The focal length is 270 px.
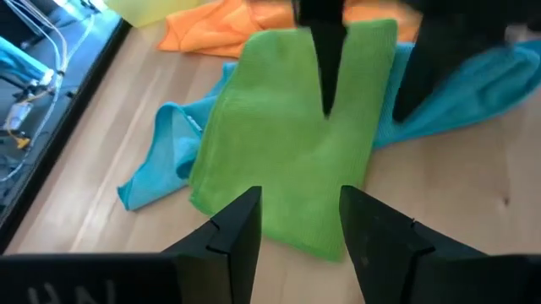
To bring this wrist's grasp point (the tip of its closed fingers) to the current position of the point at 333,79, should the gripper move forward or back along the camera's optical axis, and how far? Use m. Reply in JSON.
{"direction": "forward", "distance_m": 0.074}

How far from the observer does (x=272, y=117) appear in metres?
0.251

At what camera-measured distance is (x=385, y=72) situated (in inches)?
8.65

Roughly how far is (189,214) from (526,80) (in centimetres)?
29.7

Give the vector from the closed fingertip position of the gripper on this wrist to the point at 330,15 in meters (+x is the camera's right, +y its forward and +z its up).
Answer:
(0.022, 0.039, 0.095)

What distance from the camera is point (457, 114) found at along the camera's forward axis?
7.89 inches

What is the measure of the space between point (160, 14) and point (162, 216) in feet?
1.300

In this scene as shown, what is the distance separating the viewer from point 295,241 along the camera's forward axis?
202mm

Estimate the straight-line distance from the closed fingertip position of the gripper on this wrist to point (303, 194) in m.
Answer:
0.110

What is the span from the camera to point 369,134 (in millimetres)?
213

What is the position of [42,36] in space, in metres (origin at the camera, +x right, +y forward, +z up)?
(-2.949, 3.468, 1.514)

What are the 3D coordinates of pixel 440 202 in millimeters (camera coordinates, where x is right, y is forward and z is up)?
(116, 187, -33)

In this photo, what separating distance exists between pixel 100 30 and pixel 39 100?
101.1 centimetres

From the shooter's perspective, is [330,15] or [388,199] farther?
[388,199]

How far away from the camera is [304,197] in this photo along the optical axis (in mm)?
216

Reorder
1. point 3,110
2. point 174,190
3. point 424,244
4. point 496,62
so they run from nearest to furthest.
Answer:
1. point 424,244
2. point 496,62
3. point 174,190
4. point 3,110

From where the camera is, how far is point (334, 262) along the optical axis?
19.6cm

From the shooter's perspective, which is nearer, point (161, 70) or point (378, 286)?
point (378, 286)

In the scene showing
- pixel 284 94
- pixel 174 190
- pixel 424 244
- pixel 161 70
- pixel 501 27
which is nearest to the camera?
pixel 424 244

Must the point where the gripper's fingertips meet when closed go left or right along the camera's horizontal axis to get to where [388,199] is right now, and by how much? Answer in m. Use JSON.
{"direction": "right", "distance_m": 0.076}

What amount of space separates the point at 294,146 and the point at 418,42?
4.65 inches

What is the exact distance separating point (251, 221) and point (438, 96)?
193 mm

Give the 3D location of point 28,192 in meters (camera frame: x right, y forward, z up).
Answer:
(-0.375, 0.415, -0.059)

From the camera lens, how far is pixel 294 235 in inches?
8.04

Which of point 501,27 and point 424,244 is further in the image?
point 501,27

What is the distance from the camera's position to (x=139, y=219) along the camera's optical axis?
0.302 m

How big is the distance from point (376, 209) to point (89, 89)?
560 mm
